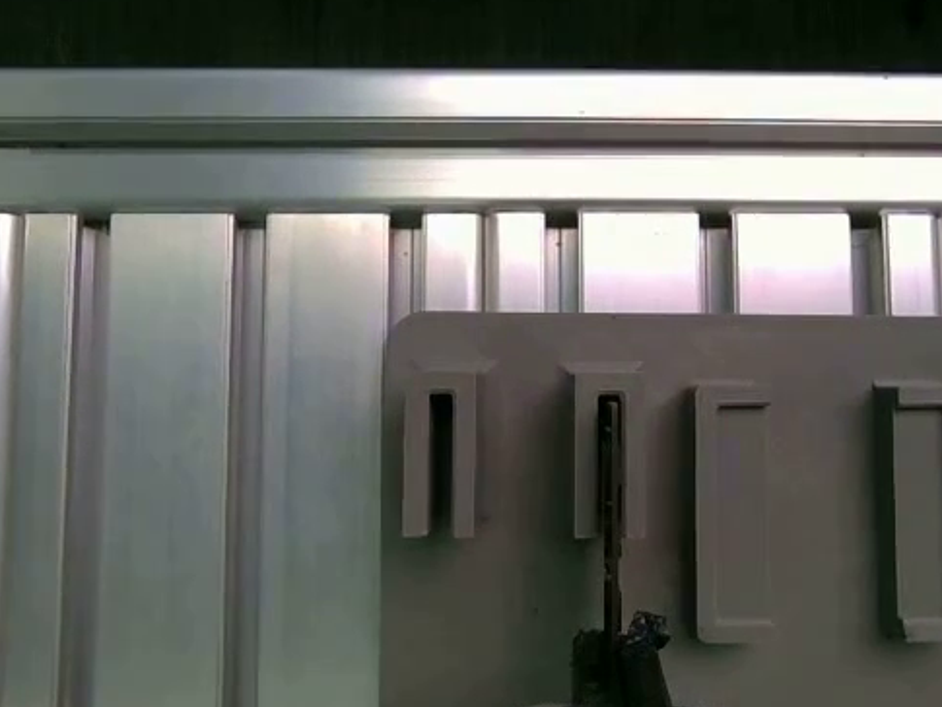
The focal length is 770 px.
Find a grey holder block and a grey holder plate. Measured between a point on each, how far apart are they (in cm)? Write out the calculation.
Grey holder block: pixel (927, 488), depth ≈ 17.9 cm
Grey holder plate: pixel (900, 527), depth ≈ 17.8 cm
Offset in the image plane ≈ 1.1 cm
Depth offset = 17.9 − 17.8 = 0.1 cm
Distance = √(offset in the image plane² + depth offset²) = √(1.1² + 0.1²) = 1.1 cm
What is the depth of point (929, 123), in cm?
19.9
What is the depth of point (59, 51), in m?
0.954
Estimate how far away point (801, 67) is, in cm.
100.2
